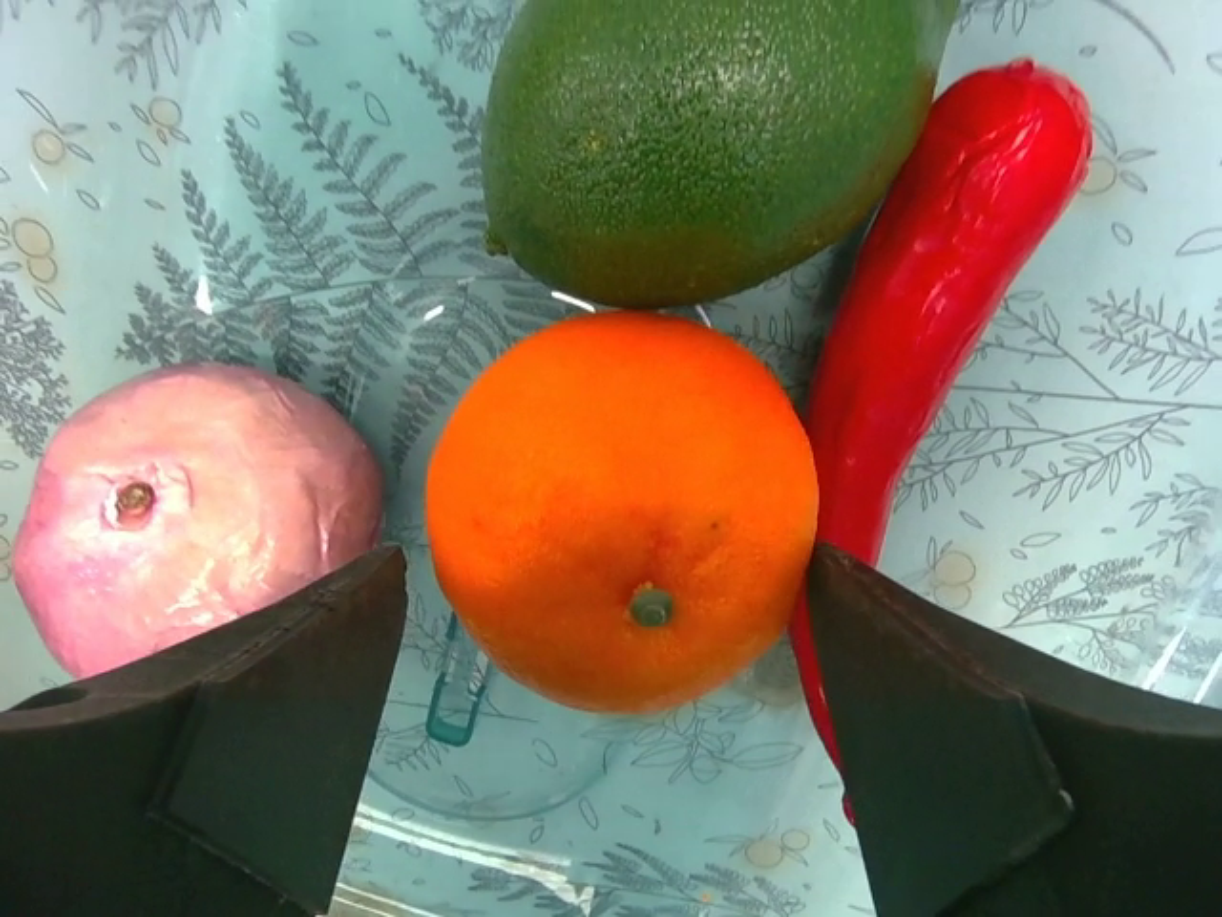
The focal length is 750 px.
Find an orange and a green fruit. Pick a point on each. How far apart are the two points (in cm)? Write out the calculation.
Orange: pixel (621, 491), depth ≈ 11.8 cm
Green fruit: pixel (680, 148), depth ≈ 11.4 cm
Difference across the image ≈ 5.3 cm
Depth difference = 11.8 - 11.4 = 0.4 cm
Distance = √(difference across the image² + depth difference²) = √(5.3² + 0.4²) = 5.3 cm
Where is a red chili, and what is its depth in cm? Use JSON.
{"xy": [995, 167], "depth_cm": 12.9}
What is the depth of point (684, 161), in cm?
11.4
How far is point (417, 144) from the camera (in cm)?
17.6
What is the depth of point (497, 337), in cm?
18.8
